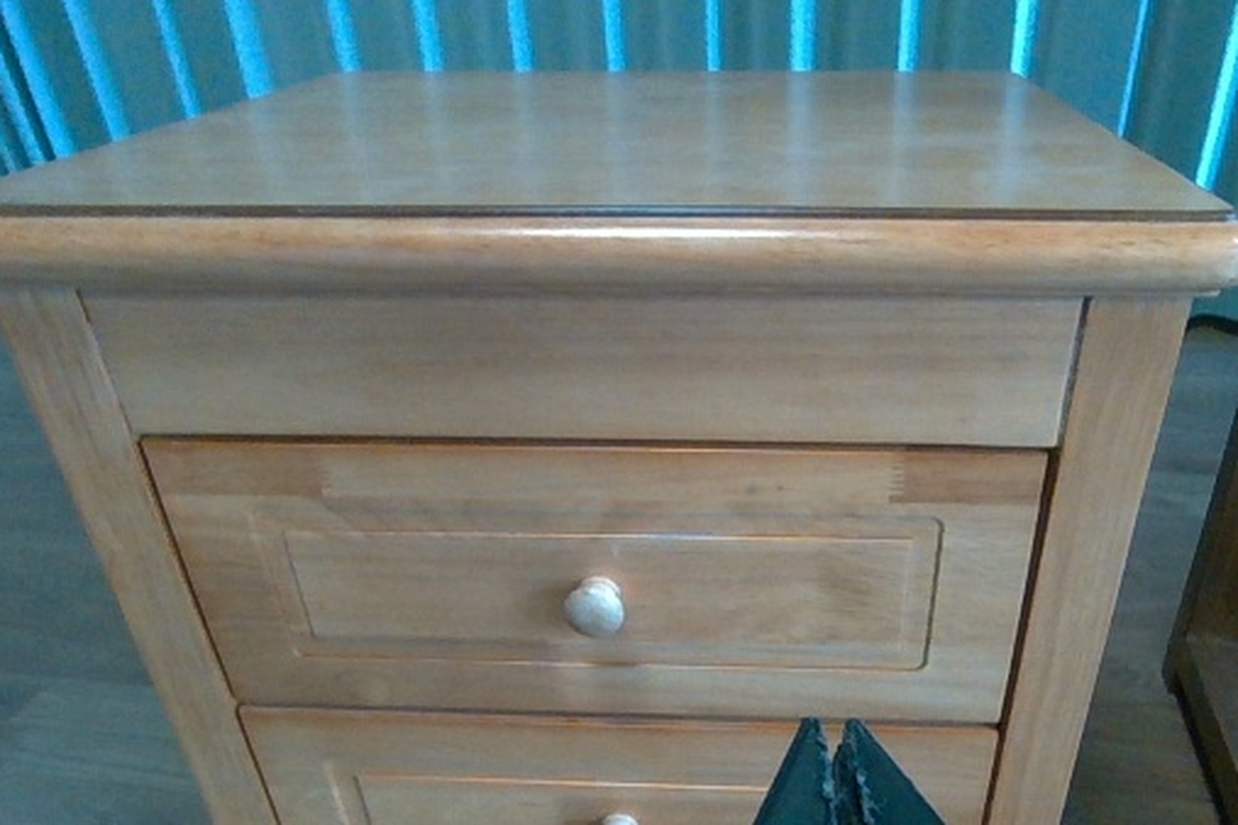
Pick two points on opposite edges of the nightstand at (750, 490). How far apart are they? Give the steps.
Physical size ≈ 44.2 cm
Endpoints: (101, 558), (1153, 448)
Size in the image = √((1153 − 101)² + (558 − 448)²) = 1058 px
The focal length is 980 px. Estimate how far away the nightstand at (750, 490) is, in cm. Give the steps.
Distance from the camera = focal length × physical size / size in the image = 980 × 44.2 / 1058 = 40.9 cm
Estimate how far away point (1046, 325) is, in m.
0.347
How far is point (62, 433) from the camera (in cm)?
38.7
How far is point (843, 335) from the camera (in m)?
0.351
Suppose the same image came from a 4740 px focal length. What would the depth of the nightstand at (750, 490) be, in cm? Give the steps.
Distance from the camera = focal length × physical size / size in the image = 4740 × 44.2 / 1058 = 198.0 cm
